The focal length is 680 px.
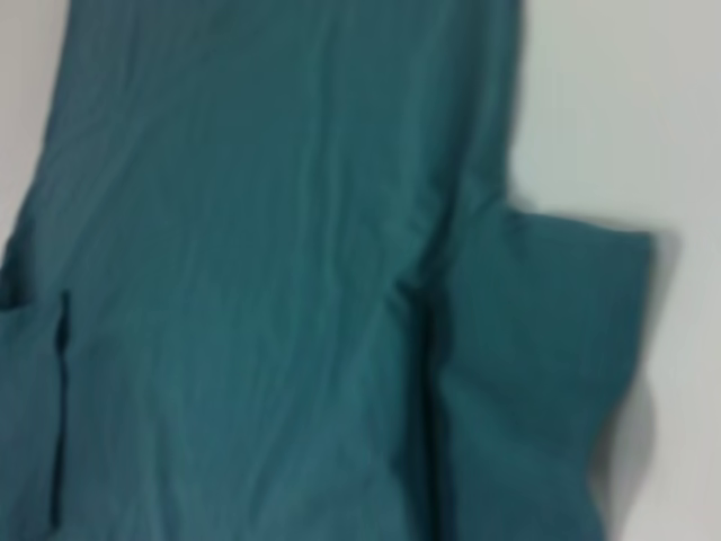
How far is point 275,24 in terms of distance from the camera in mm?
479

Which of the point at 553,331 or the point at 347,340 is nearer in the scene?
the point at 553,331

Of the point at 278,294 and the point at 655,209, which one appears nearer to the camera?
the point at 655,209

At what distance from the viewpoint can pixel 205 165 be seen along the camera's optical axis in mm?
483

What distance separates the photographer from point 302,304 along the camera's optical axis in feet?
1.238

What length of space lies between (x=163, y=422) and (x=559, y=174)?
282mm

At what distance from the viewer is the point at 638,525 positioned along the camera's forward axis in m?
0.243

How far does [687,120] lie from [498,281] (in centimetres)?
9.8

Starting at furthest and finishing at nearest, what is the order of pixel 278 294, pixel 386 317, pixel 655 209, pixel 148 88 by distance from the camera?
pixel 148 88 > pixel 278 294 > pixel 386 317 > pixel 655 209

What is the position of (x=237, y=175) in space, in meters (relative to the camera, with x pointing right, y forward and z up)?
(-0.087, 0.455, 0.065)

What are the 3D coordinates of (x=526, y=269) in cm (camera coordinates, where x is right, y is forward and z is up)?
(6.9, 29.5, 0.1)

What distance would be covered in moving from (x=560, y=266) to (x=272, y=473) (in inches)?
7.16

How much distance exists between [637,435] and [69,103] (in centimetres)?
61.5

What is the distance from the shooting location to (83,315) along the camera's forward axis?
53.1cm

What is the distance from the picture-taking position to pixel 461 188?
32.8 cm

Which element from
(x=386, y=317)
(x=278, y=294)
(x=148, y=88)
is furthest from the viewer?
(x=148, y=88)

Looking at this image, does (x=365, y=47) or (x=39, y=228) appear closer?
(x=365, y=47)

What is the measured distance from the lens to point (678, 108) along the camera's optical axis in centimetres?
27.5

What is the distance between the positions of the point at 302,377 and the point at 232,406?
0.056m

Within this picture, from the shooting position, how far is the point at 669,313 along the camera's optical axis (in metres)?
0.255

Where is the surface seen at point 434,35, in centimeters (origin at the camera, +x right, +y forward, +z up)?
(3.6, 37.2, 12.9)

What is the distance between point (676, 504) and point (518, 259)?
11.3cm

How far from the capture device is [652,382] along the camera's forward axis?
0.253 meters
